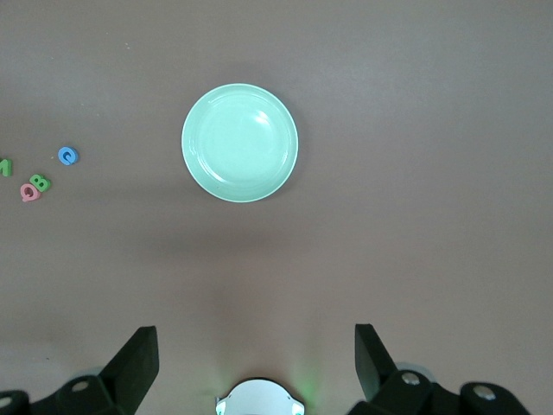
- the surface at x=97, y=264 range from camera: 66 centimeters
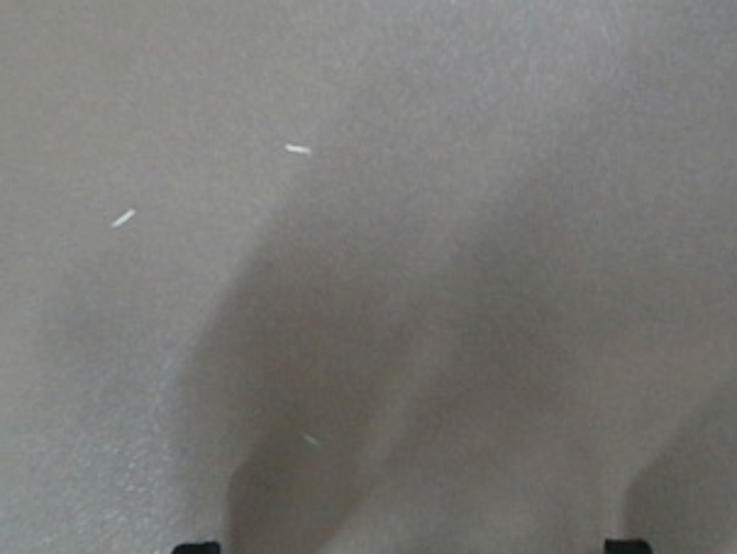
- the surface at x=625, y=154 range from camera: 15 centimeters
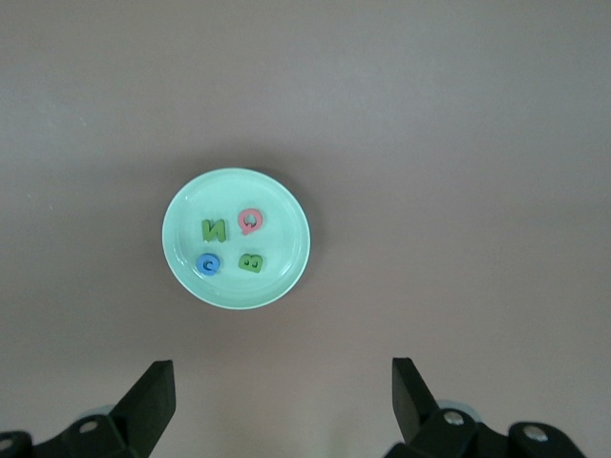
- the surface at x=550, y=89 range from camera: 47 centimeters
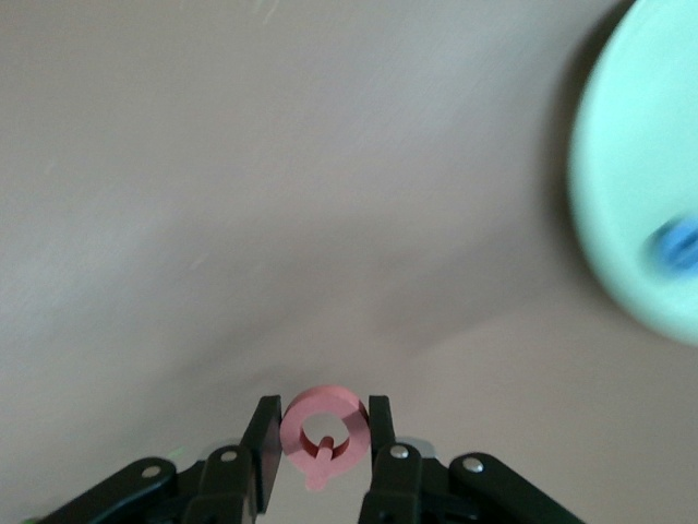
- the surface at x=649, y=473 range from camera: 26 centimeters
